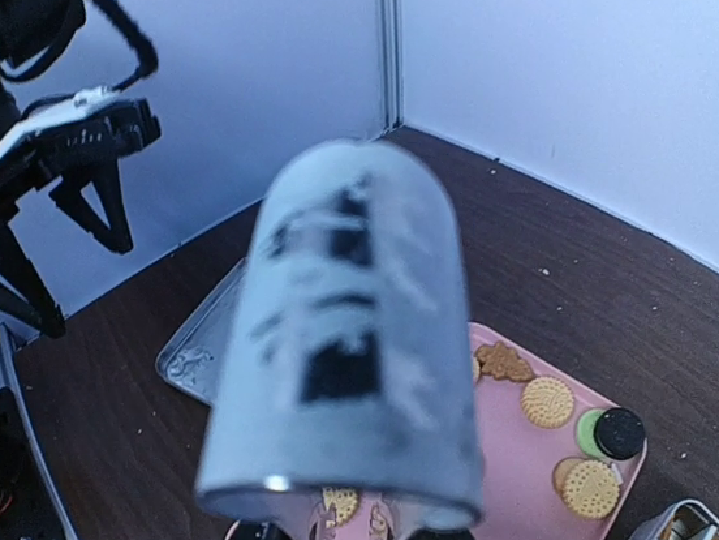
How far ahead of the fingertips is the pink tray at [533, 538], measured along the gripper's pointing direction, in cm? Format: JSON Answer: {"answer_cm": 9.8}
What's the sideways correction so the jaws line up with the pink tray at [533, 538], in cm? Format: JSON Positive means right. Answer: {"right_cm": 13.7}
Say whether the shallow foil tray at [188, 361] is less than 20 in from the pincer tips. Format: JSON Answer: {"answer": true}
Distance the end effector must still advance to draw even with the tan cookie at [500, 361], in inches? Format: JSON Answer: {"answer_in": 9.6}
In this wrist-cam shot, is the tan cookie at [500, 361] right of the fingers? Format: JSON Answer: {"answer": true}
